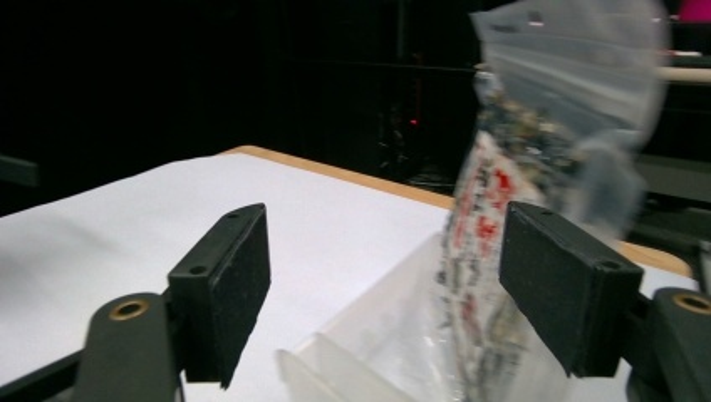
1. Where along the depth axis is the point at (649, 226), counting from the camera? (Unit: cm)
163.1 cm.
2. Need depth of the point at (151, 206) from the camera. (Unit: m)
0.535 m.
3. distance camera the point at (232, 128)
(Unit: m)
1.445 m.
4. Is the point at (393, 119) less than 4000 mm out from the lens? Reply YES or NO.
YES.
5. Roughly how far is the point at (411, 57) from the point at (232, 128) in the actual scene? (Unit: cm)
108.1 cm.
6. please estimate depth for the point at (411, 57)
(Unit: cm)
198.5 cm.
